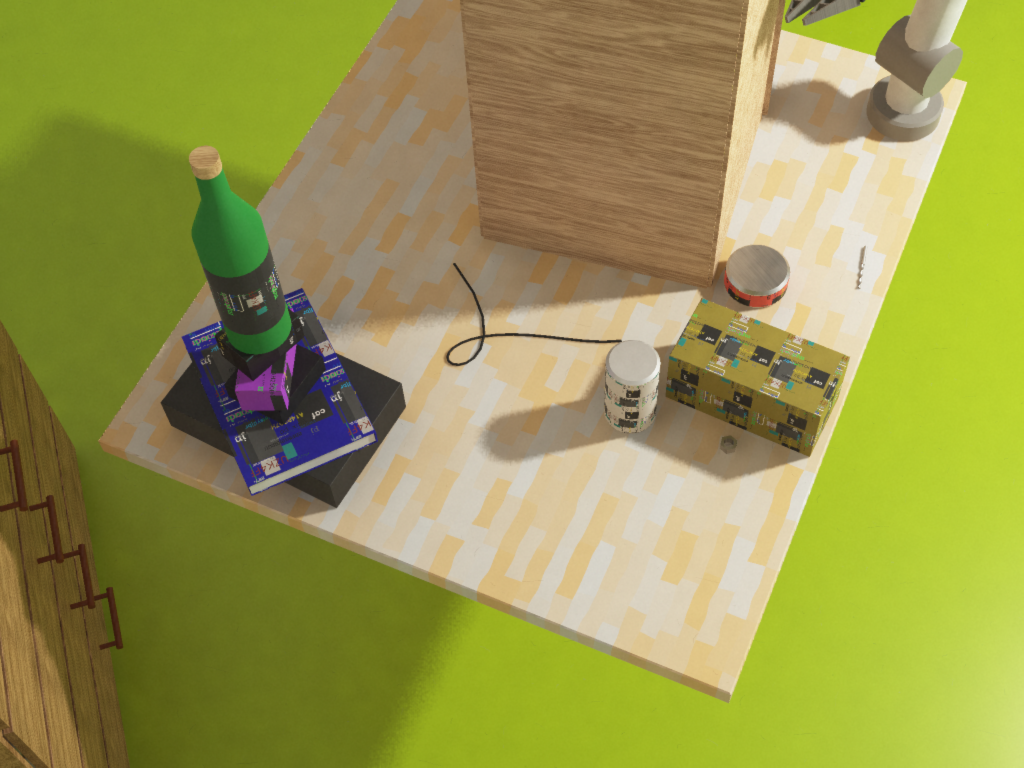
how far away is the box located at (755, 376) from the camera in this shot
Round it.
1.8m.

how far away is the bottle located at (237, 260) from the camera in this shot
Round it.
1.6m.

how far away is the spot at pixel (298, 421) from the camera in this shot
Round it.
1.8m.

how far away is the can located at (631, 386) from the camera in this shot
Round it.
1.8m.

